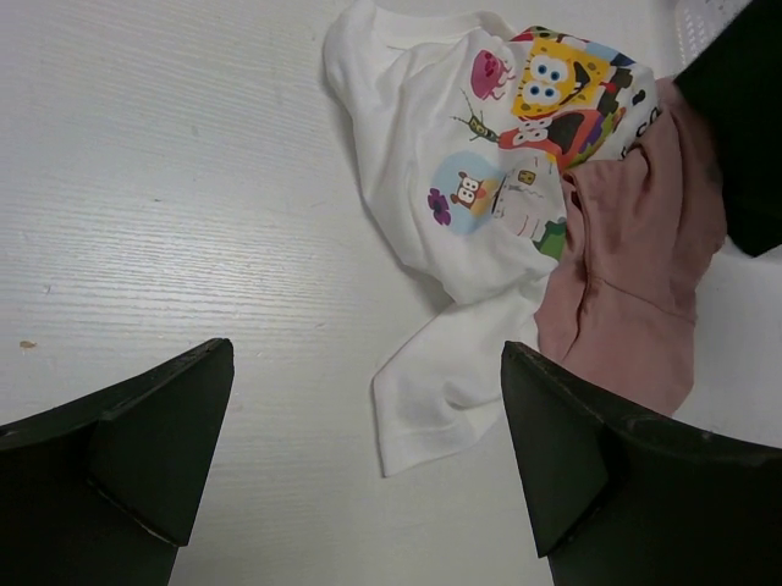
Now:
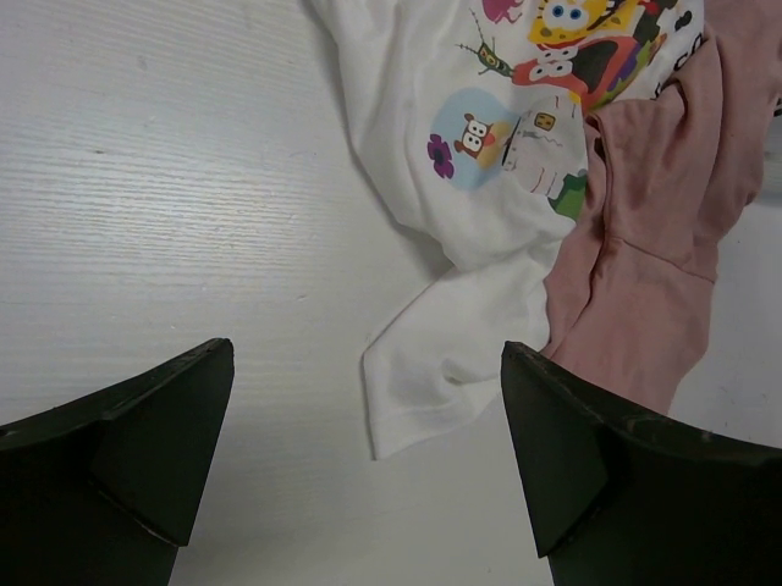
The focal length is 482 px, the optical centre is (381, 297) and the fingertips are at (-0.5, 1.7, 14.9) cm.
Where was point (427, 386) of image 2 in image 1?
[430, 408]
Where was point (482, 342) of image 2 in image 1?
[480, 369]
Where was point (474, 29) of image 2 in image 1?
[465, 105]
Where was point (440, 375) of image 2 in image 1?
[442, 398]
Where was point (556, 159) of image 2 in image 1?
[538, 208]
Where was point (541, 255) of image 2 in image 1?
[531, 293]
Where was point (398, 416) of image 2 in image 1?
[405, 436]
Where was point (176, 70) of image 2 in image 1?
[221, 136]
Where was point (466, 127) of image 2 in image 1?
[460, 183]
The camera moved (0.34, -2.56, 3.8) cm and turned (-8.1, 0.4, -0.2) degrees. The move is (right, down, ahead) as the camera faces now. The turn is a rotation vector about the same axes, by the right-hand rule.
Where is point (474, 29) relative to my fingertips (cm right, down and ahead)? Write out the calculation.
Same point in image 1: (465, 105)
Lens distortion: small
Corrected for the turn = (465, 105) rotated by (8.1, -0.4, 0.2) degrees = (468, 21)
Parallax in y = 21 - 29 = -8 px, too small to triangulate
Depth by eye ~ 29.1 cm
Right of the camera ~ 5.7 cm
Down from the camera ~ -16.4 cm
From the fingertips = (right, down, depth) - fingertips = (5.7, -16.4, 29.1) - (-0.5, 1.7, 14.9) = (6.2, -18.1, 14.2) cm
Between the fingers? no
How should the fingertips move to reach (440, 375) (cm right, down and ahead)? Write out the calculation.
Same point in image 1: (442, 398)
Lens distortion: small
Corrected for the turn = (442, 398) rotated by (8.1, -0.4, 0.2) degrees = (437, 329)
Parallax in y = 329 - 375 = -46 px
Pixels from centre = 329 - 297 = 32 px
Depth = (focal length * move down - pixels from centre * move ahead) / parallax = (482 * (-2.56) - 32 * 3.8) / (-46) = (-1233.92 - 121.6) / (-46) = -1355.52 / (-46) = 29.5 cm
Right of the camera = (x - centre x) * depth / focal length = (440 - 381) * 29.5 / 482 = 3.6 cm
Down from the camera = (y - centre y) * depth / focal length = (375 - 297) * 29.5 / 482 = 4.8 cm
From the fingertips = (right, down, depth) - fingertips = (3.6, 4.8, 29.5) - (-0.5, 1.7, 14.9) = (4.1, 3.1, 14.6) cm
Between the fingers? no
